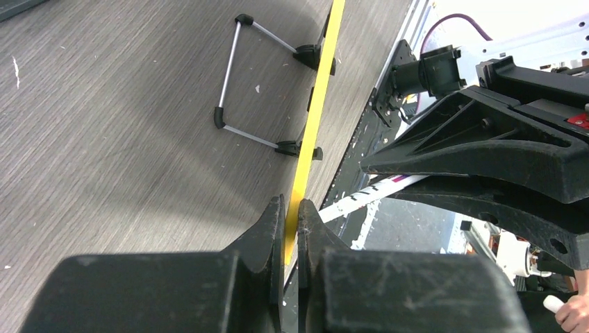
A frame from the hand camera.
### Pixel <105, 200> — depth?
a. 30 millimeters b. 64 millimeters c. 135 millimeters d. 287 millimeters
d

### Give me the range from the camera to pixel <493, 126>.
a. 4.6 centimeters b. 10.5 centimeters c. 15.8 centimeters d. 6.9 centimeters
c

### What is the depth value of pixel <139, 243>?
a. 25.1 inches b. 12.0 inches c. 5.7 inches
b

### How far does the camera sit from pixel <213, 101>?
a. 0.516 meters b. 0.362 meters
b

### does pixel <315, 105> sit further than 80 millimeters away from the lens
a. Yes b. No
a

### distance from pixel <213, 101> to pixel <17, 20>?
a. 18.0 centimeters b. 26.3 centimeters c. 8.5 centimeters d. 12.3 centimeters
a

